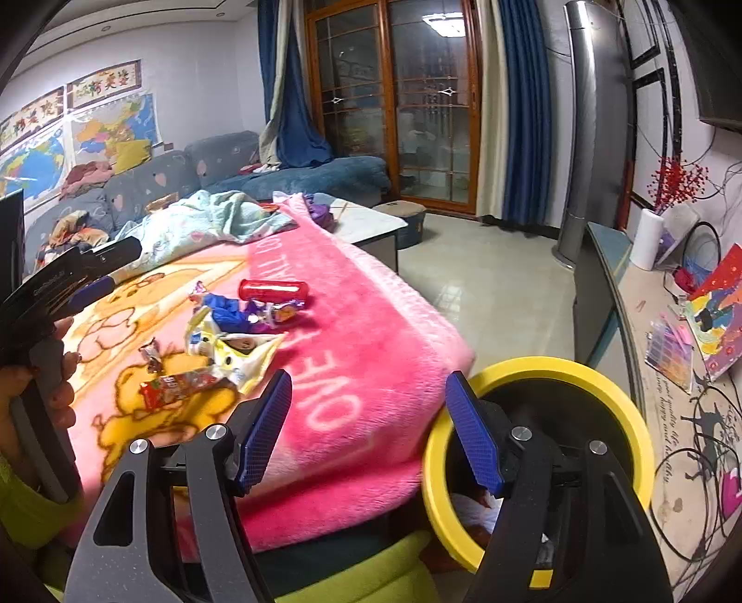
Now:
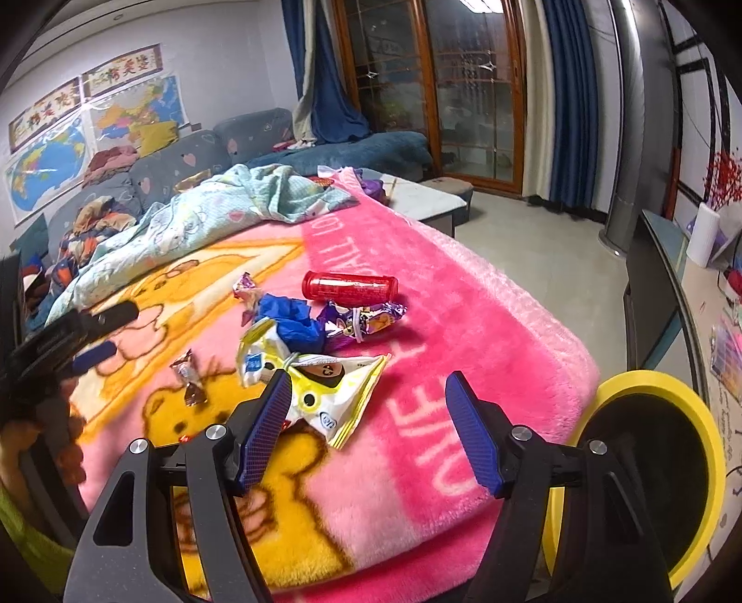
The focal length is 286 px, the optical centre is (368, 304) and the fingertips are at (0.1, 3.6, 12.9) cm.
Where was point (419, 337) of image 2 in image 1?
[318, 325]
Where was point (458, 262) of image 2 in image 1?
[364, 271]
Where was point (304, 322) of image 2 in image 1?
[233, 312]
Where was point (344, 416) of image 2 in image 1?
[251, 373]
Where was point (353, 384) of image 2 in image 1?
[259, 352]
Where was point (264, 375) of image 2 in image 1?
[201, 346]
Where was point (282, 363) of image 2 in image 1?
[214, 337]
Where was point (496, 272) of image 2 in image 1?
[393, 277]
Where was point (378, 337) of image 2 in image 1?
[287, 325]
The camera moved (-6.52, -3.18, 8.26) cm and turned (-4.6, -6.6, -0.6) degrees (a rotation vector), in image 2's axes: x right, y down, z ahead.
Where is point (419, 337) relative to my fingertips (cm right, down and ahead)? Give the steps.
In image 1: (318, 325)
Lens distortion: small
Corrected for the turn = (318, 325) rotated by (4.6, 6.6, 0.6) degrees = (351, 302)
Parallax in x = 351 − 419 = -68 px
Pixels from centre = 351 − 368 = -17 px
Depth = (focal length × move right − pixels from centre × move ahead) / parallax = (286 × (-6.52) − (-17) × 8.26) / (-68) = (-1864.72 − (-140.42)) / (-68) = -1724.3 / (-68) = 25.4 cm
Right of the camera = (x − centre x) × depth / focal length = (419 − 368) × 25.4 / 286 = 4.5 cm
Down from the camera = (y − centre y) × depth / focal length = (337 − 304) × 25.4 / 286 = 2.9 cm
Offset = (right, down, depth) − fingertips = (4.5, 2.9, 25.4) − (0.1, 3.6, 12.9) = (4.4, -0.7, 12.5) cm
Between the fingers? no
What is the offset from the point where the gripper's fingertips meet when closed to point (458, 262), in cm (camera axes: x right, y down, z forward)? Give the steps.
In image 1: (364, 271)
Lens distortion: too large to triangulate
Depth ≈ 32.4 cm
Right of the camera ≈ 10.7 cm
Down from the camera ≈ -5.0 cm
Offset = (right, down, depth) − fingertips = (10.7, -5.0, 32.4) − (0.1, 3.6, 12.9) = (10.6, -8.6, 19.5) cm
Between the fingers? no
